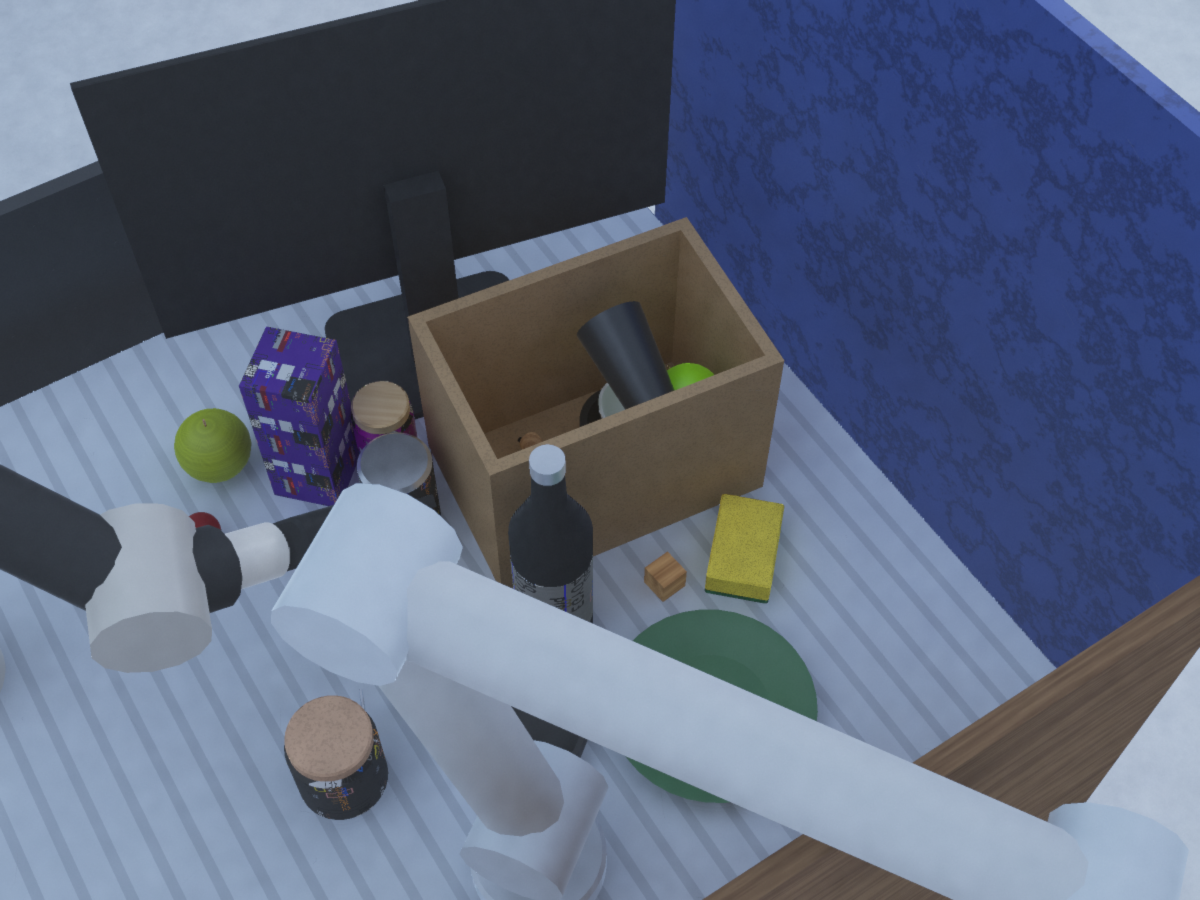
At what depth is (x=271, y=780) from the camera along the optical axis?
1423 mm

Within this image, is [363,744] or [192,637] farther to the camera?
[363,744]

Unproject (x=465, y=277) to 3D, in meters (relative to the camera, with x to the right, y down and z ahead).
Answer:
(-0.155, -0.199, 1.753)

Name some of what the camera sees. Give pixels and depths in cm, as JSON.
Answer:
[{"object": "sponge", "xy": [744, 548], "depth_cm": 152.3}, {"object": "block", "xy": [665, 576], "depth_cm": 151.1}]

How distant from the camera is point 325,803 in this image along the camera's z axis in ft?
4.471

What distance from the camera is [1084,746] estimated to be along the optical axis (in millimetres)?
1326

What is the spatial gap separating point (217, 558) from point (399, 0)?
7.893 ft

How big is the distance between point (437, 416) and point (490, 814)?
1.461 ft

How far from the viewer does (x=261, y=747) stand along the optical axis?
144.1 cm

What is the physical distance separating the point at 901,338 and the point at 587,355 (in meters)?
0.357

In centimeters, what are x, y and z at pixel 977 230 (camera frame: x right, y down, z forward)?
(36.6, -21.3, 147.2)

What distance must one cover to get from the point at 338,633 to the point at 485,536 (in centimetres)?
52.1

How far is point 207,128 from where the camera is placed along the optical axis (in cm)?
133.7

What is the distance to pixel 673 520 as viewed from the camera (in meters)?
1.575

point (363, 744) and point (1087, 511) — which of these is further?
point (1087, 511)

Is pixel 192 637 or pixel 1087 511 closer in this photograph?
pixel 192 637

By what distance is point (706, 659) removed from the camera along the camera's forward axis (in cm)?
148.9

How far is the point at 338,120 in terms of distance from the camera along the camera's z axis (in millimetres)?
1383
